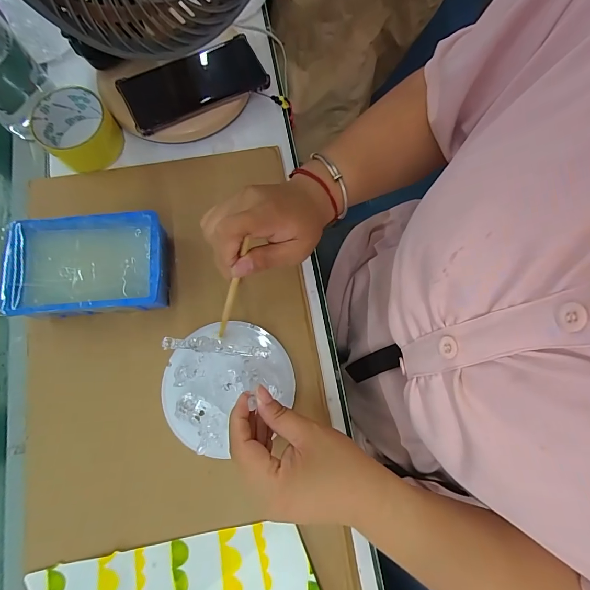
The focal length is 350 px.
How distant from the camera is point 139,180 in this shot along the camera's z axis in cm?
40.9

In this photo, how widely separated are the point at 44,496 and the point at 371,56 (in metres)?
1.065

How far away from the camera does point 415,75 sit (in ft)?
1.137

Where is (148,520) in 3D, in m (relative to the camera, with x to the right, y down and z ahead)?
(-0.139, 0.213, 0.327)

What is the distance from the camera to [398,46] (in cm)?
92.5

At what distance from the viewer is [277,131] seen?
444 mm

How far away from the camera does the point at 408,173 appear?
363 millimetres

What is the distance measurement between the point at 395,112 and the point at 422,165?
0.212ft

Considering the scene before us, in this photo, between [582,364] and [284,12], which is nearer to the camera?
[582,364]

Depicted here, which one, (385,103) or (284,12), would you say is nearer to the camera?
(385,103)

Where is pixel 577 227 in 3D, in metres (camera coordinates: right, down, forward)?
(0.147, -0.035, 0.180)

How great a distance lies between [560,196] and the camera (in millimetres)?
188

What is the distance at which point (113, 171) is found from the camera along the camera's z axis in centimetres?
41.4

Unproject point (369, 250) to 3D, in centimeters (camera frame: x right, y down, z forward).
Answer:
(10.6, -6.4, 49.6)

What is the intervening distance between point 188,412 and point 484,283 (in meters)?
0.276

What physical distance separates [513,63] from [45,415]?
1.664ft

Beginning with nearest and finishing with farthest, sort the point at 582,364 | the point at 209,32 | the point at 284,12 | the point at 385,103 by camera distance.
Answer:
1. the point at 582,364
2. the point at 209,32
3. the point at 385,103
4. the point at 284,12

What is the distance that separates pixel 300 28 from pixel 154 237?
28.46 inches

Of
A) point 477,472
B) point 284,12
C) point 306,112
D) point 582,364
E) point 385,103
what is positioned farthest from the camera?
point 306,112

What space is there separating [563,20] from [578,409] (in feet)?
0.708

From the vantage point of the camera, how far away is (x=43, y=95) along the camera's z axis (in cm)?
38.4

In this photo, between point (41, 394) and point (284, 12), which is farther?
point (284, 12)

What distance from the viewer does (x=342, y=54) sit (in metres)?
0.847
